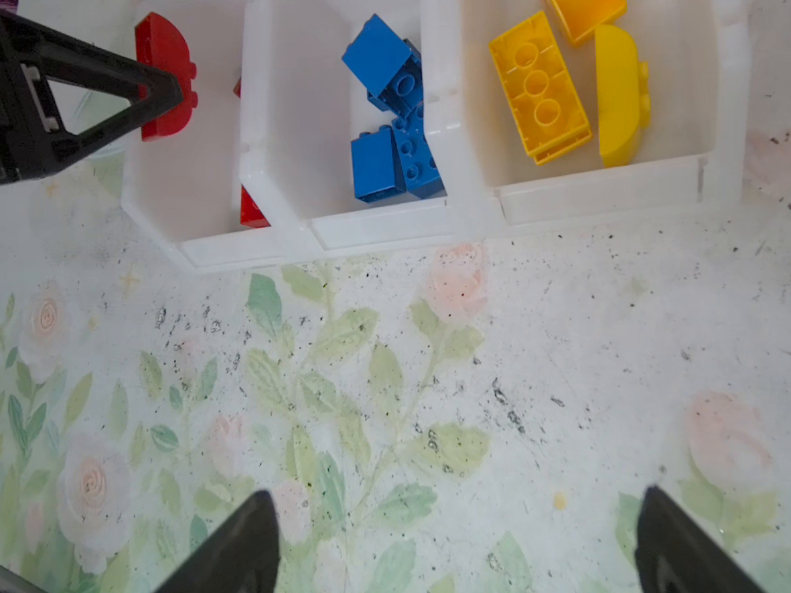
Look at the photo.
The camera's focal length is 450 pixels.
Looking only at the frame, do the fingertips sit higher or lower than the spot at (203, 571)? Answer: Higher.
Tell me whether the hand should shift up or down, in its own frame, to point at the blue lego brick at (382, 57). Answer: Up.
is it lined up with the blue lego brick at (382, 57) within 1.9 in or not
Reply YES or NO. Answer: NO.
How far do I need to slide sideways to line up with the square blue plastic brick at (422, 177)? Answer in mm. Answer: Left by 24 mm.
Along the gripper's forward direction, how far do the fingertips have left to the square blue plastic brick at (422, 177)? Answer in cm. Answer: 20.0 cm.
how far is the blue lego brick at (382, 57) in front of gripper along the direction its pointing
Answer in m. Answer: 0.207 m.
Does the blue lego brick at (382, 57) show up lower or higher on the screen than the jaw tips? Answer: Higher.
